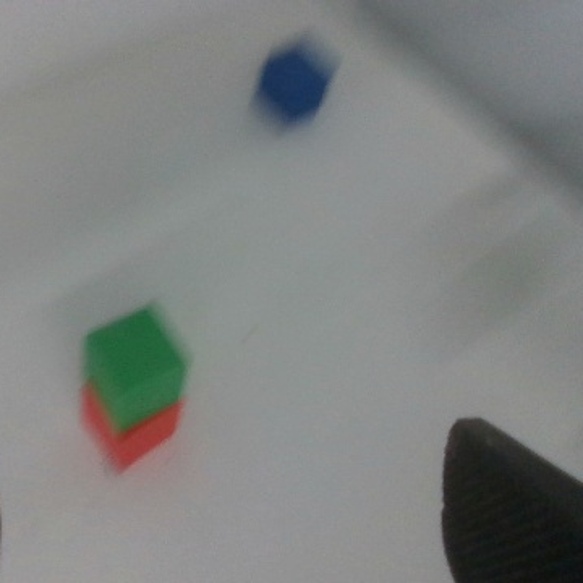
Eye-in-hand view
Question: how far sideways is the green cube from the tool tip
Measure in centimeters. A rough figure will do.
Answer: left by 4

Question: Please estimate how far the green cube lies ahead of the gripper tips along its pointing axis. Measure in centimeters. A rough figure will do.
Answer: 30

